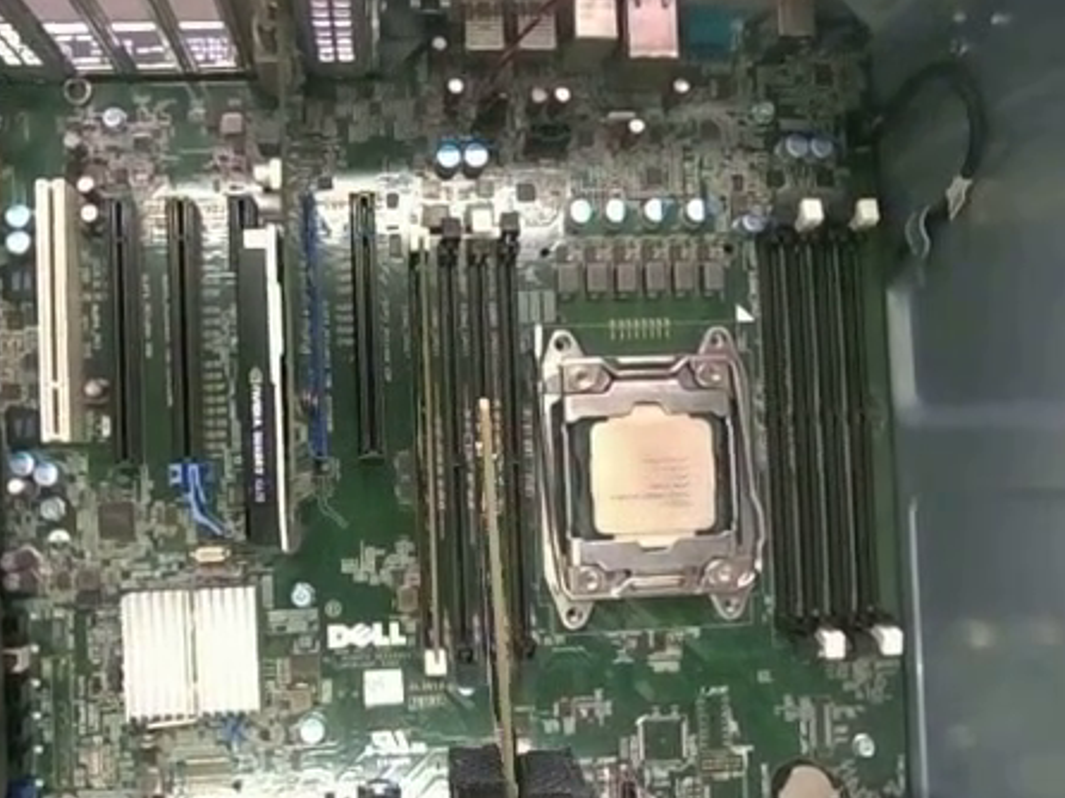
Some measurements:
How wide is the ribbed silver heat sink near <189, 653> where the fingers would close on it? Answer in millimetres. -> 43 millimetres, roughly.
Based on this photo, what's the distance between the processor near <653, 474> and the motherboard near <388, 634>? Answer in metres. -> Roughly 0.106 metres in a straight line.
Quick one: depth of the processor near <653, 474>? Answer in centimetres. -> Estimated at 32.5 centimetres.
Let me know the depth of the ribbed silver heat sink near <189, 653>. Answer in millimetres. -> The ribbed silver heat sink near <189, 653> sits about 309 millimetres away.
